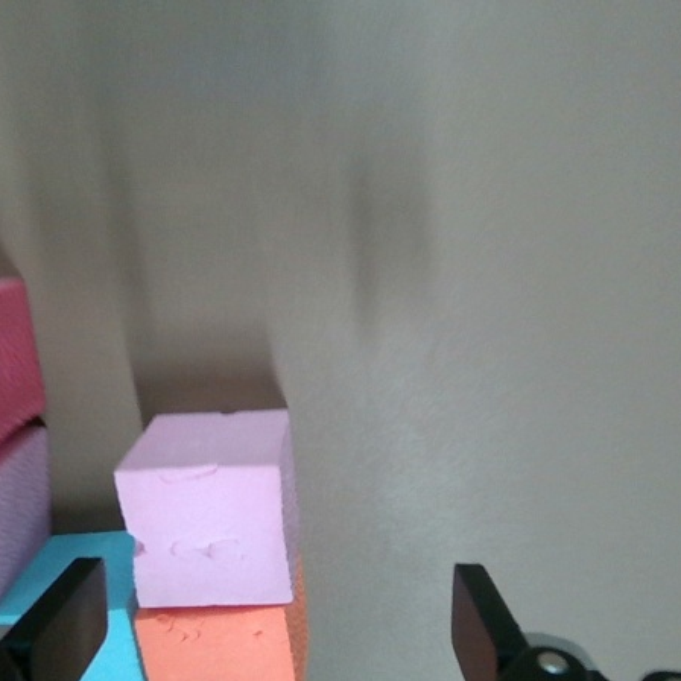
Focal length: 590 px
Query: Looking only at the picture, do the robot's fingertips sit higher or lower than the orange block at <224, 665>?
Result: higher
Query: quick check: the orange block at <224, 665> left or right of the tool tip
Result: left
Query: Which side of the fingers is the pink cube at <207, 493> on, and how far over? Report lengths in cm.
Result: left by 3.0 cm
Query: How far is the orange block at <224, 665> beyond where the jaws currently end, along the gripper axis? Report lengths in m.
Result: 0.063 m
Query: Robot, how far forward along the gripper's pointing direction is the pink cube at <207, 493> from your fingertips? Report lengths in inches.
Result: 2.0 in
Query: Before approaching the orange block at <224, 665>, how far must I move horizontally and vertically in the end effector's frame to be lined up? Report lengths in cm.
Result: left by 2.7 cm / down by 6.0 cm
